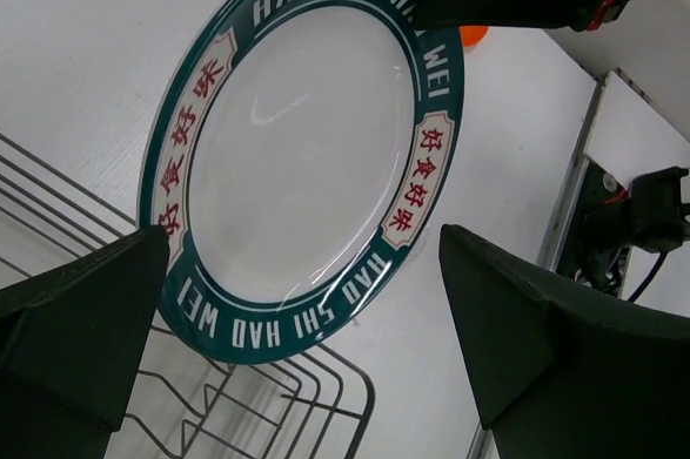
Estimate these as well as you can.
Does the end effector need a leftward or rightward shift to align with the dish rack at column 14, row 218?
Left, I think.
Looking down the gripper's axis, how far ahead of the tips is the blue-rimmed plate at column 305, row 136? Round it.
0.08 m.
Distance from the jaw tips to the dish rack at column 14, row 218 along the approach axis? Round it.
Something like 0.13 m.
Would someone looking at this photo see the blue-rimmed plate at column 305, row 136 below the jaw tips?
No.
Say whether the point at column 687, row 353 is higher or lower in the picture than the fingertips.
In the picture, the point at column 687, row 353 appears lower than the fingertips.
